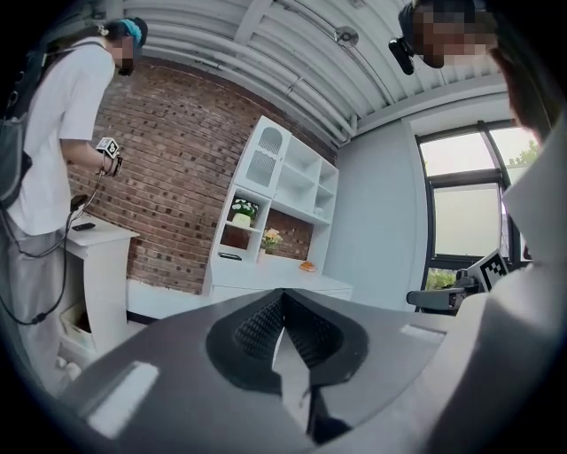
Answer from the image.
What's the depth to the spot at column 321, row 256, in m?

Roughly 1.306 metres

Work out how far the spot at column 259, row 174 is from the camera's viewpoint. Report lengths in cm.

Roughly 91.7 centimetres

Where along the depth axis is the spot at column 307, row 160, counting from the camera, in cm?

Roughly 134.6 centimetres

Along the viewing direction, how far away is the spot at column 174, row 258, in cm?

Roughly 86.3 centimetres

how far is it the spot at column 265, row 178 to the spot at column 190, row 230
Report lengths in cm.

Roughly 71.4 centimetres

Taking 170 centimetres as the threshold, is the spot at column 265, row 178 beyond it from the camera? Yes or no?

No

